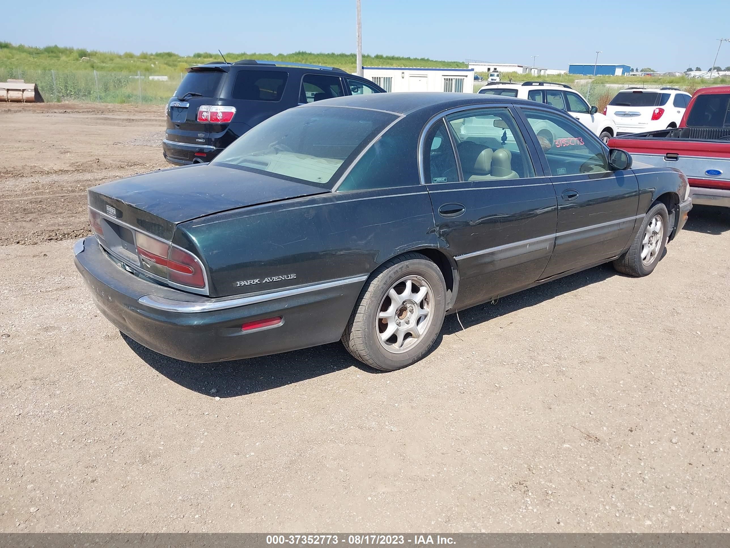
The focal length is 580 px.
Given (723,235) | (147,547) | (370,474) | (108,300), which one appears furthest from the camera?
(723,235)

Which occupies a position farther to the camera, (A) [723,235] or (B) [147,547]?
(A) [723,235]

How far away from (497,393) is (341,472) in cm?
119

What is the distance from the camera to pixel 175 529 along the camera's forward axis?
8.01 feet

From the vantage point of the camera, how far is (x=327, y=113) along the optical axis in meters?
4.16

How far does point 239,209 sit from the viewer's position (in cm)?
305

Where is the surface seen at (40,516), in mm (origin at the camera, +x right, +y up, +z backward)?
(-1393, -1037, -2498)

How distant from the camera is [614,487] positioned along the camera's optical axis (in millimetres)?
2750

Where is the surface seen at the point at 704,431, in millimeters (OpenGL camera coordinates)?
(1864, -863, -3201)

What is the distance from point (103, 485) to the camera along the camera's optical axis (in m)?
2.69

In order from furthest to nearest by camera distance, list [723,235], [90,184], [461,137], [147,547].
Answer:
1. [90,184]
2. [723,235]
3. [461,137]
4. [147,547]

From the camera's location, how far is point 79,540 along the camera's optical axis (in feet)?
7.78

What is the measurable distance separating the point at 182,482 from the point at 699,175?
22.5 feet

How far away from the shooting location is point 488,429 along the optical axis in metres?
3.18

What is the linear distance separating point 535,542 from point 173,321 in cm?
195

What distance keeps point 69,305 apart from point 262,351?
7.51 ft

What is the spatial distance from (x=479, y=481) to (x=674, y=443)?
45.2 inches

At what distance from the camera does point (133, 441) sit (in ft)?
9.87

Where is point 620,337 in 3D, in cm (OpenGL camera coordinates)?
(191, -47, -435)

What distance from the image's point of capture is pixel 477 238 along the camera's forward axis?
3895 millimetres

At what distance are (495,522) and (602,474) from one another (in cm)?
68

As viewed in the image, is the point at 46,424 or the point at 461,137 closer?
the point at 46,424
